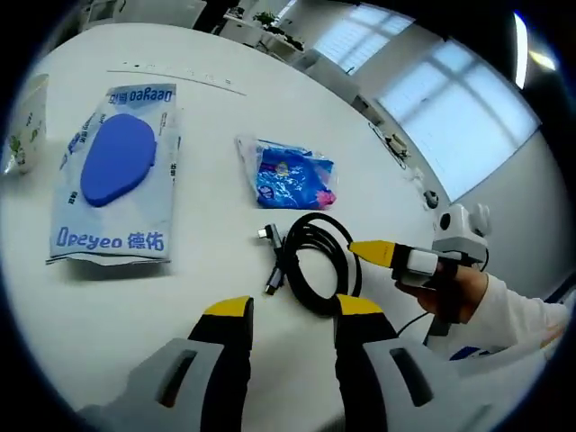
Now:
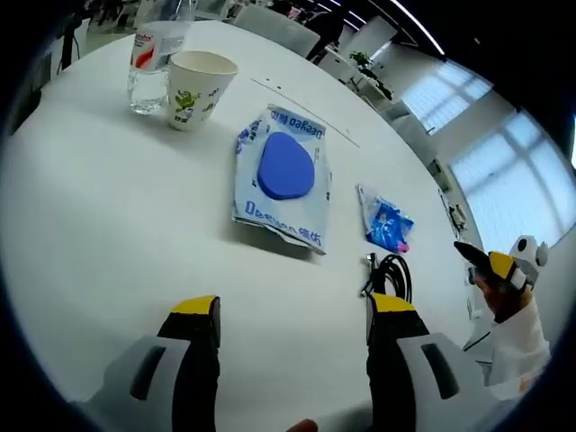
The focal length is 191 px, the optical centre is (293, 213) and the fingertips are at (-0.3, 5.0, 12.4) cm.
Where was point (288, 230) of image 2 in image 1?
[109, 246]
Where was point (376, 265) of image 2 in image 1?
[279, 242]
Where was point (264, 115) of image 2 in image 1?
[100, 105]
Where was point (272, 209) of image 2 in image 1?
[91, 224]
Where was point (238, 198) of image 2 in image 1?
[52, 229]
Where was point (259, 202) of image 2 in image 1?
[75, 222]
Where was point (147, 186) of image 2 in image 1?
out of view
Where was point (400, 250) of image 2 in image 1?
[322, 204]
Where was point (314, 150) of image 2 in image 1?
[160, 118]
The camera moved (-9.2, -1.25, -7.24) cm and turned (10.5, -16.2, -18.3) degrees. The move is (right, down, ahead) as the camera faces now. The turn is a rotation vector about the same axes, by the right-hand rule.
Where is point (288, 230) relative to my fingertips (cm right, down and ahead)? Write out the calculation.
Same point in image 1: (109, 246)
Lens distortion: too large to triangulate
Estimated depth: about 17.5 cm
Right of the camera = (x - centre x) * depth / focal length = (288 - 293) * 17.5 / 191 = -0.5 cm
Down from the camera = (y - centre y) * depth / focal length = (230 - 213) * 17.5 / 191 = 1.6 cm
Offset = (right, down, depth) - fingertips = (-0.5, 1.6, 17.5) - (-0.3, 5.0, 12.4) = (-0.2, -3.4, 5.1) cm
Between the fingers? no
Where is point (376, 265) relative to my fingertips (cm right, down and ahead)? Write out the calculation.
Same point in image 1: (279, 242)
Lens distortion: too large to triangulate
Estimated depth: about 23.5 cm
Right of the camera: about 11.3 cm
Down from the camera: about 7.1 cm
Offset = (right, down, depth) - fingertips = (11.3, 7.1, 23.5) - (-0.3, 5.0, 12.4) = (11.6, 2.1, 11.1) cm
Between the fingers? no
